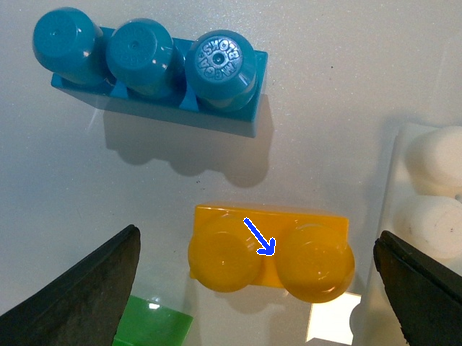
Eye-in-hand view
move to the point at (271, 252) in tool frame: 0.7 centimeters right, then 1.3 centimeters down, then 0.6 centimeters forward
